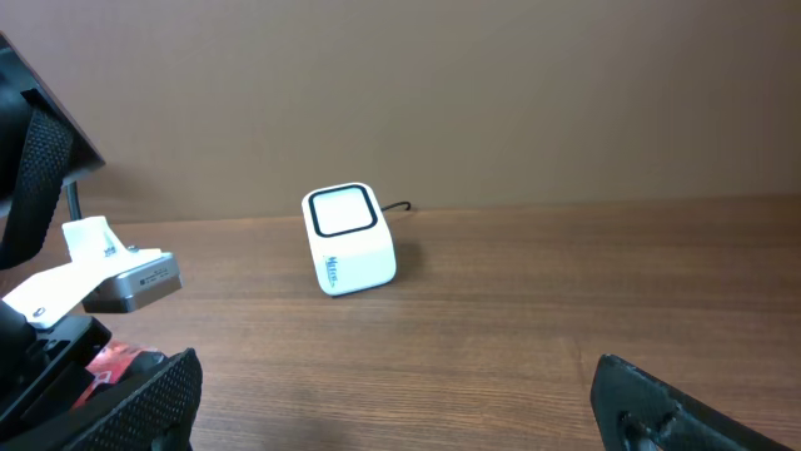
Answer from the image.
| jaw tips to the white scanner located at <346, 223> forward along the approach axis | 34.9cm |
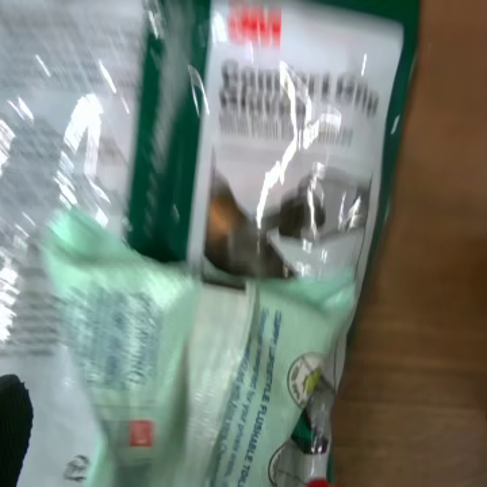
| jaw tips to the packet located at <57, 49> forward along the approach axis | 7.6cm |
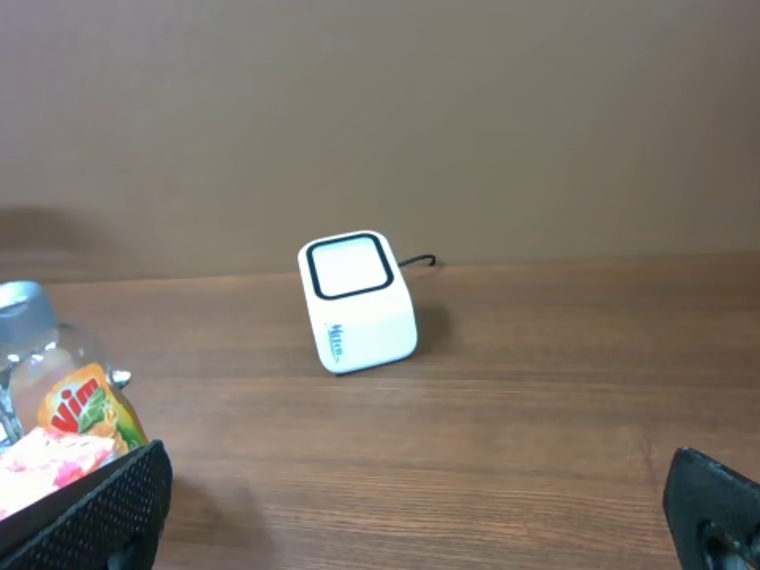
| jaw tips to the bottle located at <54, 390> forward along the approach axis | 16.1cm |
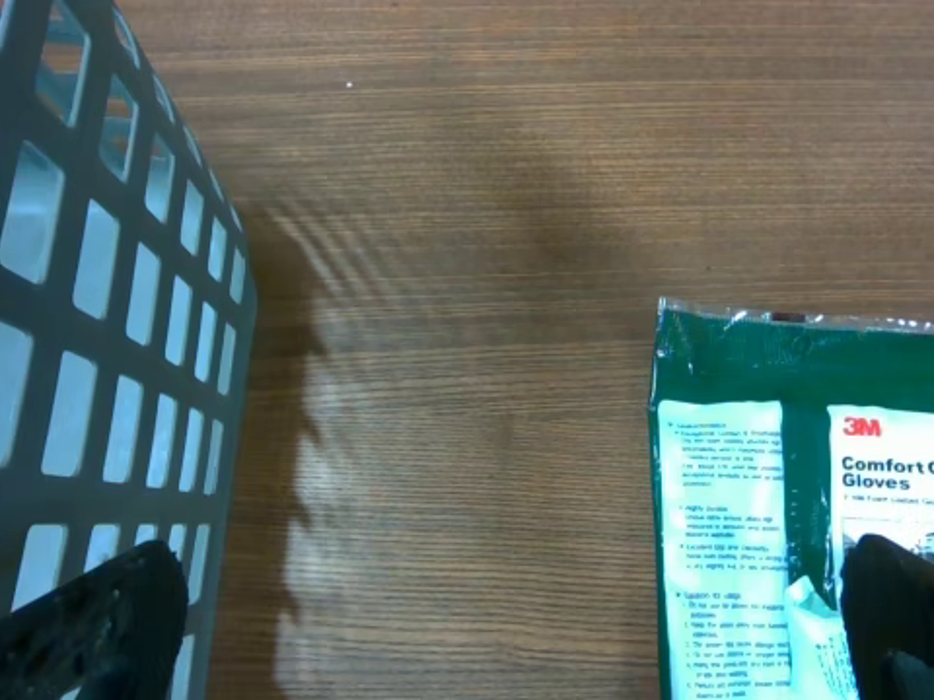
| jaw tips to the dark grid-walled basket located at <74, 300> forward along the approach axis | 6.3cm |
